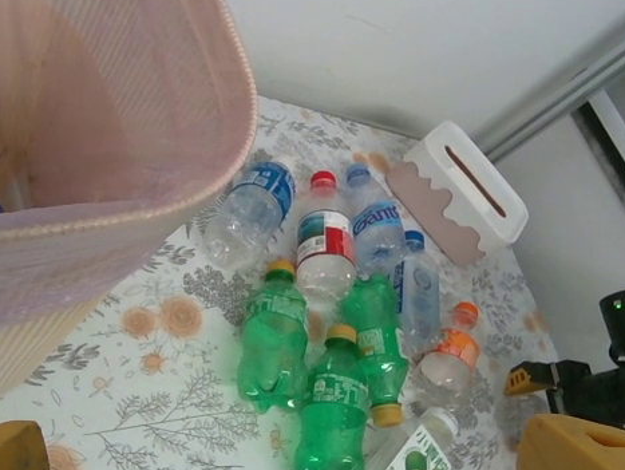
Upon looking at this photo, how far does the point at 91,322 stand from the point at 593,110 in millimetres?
894

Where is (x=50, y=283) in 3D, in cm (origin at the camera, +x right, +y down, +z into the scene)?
(-9.0, 1.6, 17.3)

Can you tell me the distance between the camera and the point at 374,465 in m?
0.498

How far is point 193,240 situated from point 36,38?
0.253m

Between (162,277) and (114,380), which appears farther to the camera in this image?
(162,277)

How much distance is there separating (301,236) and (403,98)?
0.421m

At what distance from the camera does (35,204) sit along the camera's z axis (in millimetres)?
373

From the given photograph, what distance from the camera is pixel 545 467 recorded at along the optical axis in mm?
88

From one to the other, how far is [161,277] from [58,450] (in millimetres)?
175

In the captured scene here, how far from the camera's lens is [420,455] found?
517mm

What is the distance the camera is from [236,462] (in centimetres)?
44.6

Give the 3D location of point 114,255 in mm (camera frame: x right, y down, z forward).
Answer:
(-68, 7, 177)

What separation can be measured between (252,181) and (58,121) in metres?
0.233

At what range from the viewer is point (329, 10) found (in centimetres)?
69.0

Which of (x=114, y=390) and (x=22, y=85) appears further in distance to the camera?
(x=114, y=390)

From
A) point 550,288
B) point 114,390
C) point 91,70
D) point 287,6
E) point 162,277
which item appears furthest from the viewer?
point 550,288

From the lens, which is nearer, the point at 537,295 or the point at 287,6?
the point at 287,6

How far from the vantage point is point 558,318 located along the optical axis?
96.1cm

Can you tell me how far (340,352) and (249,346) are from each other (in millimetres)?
101

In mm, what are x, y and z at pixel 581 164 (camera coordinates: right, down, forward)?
(470, -124, 962)

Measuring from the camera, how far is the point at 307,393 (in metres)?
0.489

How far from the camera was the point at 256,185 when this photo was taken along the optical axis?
54.5 centimetres

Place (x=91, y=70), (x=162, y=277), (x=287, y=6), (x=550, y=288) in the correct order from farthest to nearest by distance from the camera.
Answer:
1. (x=550, y=288)
2. (x=287, y=6)
3. (x=162, y=277)
4. (x=91, y=70)
